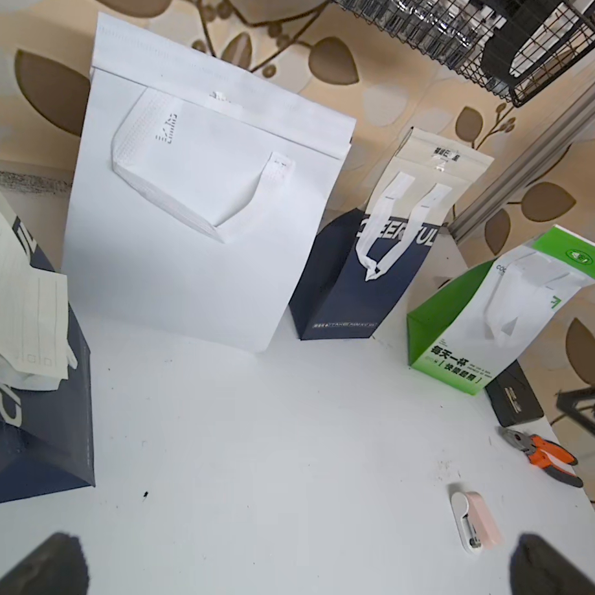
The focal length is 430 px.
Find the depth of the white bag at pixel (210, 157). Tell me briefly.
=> The white bag at pixel (210, 157) sits 390mm from the camera.
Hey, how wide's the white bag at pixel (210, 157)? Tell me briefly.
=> The white bag at pixel (210, 157) measures 222mm across.
